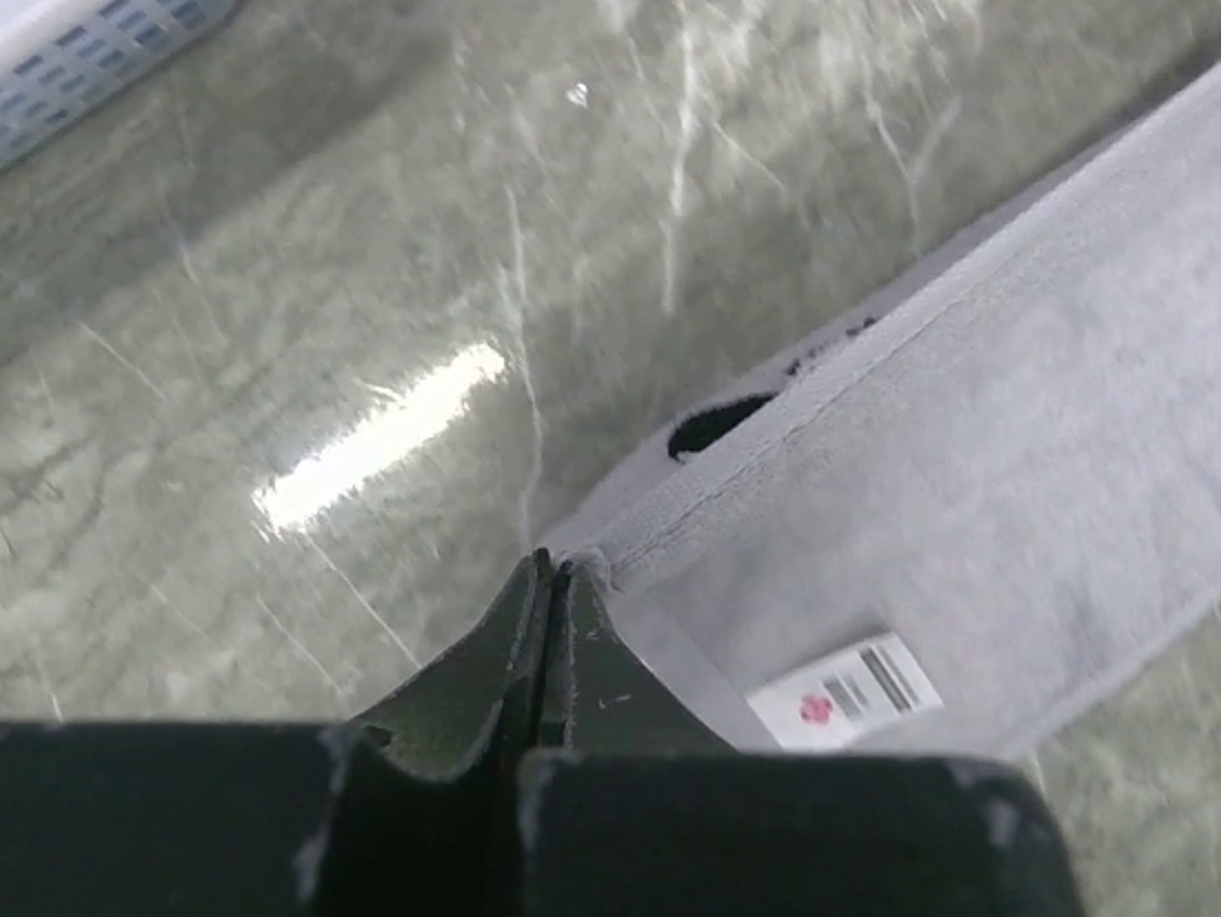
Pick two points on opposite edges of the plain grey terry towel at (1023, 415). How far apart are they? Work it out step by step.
True span ≈ 14.4 cm
Edge pixels: (923, 266), (1171, 635)
Apparent span = √((1171 − 923)² + (635 − 266)²) = 445 px
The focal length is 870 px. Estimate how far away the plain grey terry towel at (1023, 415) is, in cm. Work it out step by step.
Distance = focal length × true span ÷ apparent span = 870 × 14.4 ÷ 445 = 28.2 cm
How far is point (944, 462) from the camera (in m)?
0.260
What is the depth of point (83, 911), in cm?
3.0
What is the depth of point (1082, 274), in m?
0.258
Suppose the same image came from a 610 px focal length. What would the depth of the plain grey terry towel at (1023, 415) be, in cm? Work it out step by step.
Distance = focal length × true span ÷ apparent span = 610 × 14.4 ÷ 445 = 19.7 cm
